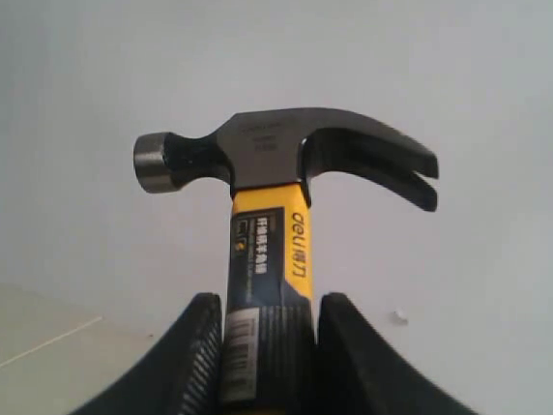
shallower of the hammer at x=273, y=222 and point x=489, y=337:
The hammer at x=273, y=222.
point x=313, y=383 depth:
0.093m.
farther from camera (point x=87, y=205 vs point x=271, y=324):
Point x=87, y=205.
depth at point x=99, y=228:
0.718m.
